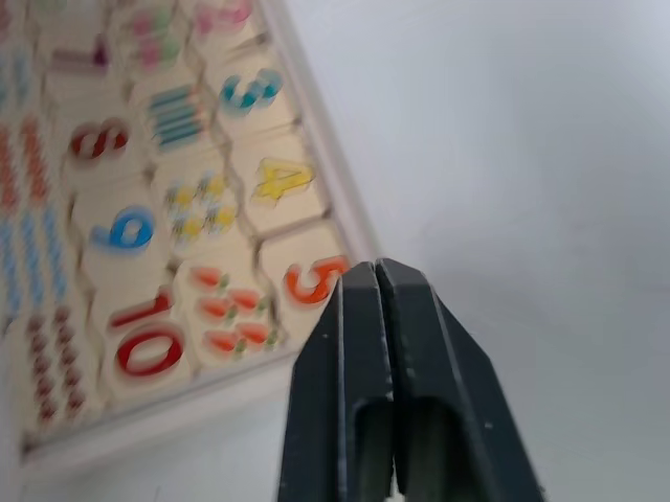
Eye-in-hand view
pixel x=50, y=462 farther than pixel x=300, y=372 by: 2.2 inches.
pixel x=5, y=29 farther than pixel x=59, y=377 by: 1.2 inches.
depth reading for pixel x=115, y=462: 4.8 inches.
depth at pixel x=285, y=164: 5.5 inches.
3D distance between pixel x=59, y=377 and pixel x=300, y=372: 3.9 inches.
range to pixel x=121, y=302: 5.1 inches.
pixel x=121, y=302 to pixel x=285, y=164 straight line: 2.7 inches.
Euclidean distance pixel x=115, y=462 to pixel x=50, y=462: 0.8 inches.
